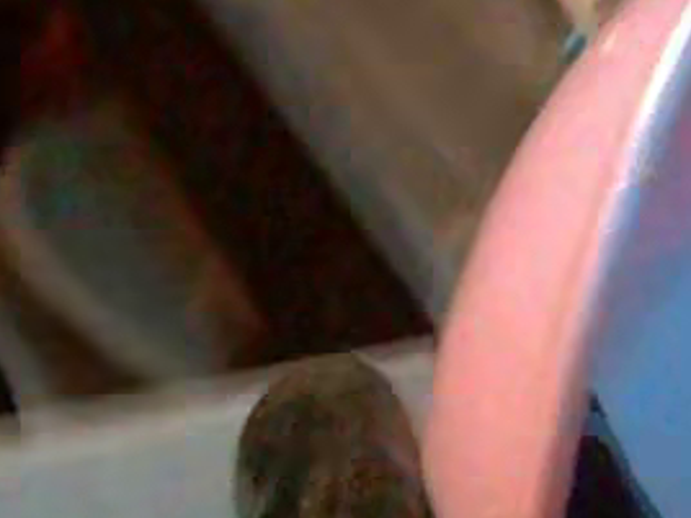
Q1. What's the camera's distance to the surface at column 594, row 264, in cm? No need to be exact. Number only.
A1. 6

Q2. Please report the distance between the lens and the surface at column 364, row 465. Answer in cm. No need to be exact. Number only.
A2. 7

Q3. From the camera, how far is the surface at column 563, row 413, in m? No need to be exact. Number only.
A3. 0.06

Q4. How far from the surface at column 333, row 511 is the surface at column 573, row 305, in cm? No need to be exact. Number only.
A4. 2

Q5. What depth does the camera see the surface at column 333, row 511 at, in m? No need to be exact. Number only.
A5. 0.06

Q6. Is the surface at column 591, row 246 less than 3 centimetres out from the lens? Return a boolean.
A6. false

